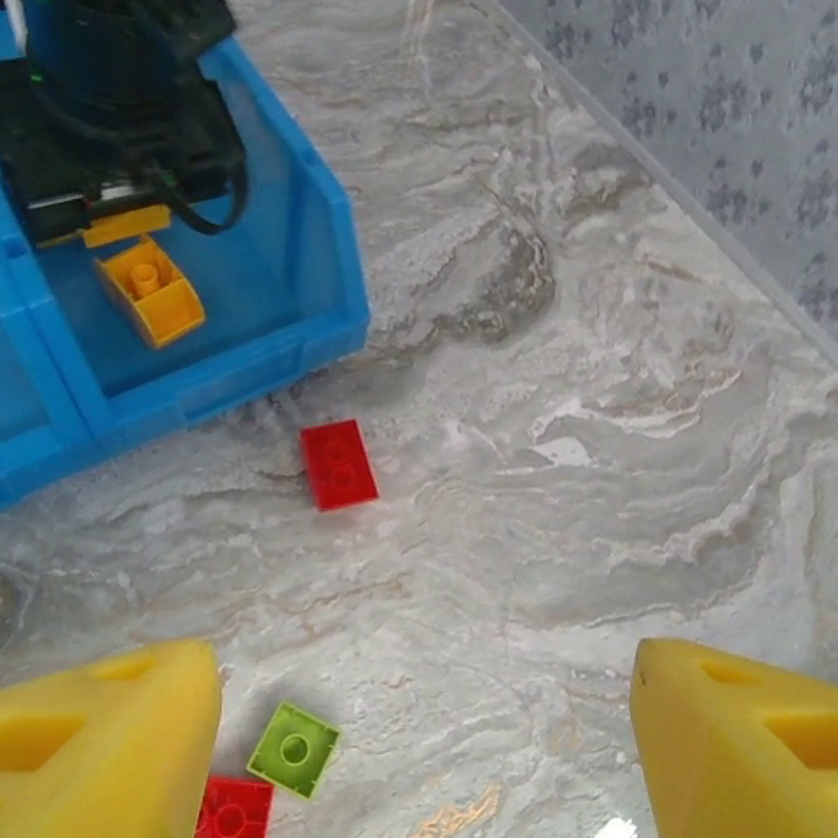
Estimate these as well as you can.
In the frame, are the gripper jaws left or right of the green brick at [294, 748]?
right

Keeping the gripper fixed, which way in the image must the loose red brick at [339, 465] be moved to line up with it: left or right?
right

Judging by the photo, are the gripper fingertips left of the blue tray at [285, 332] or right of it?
right

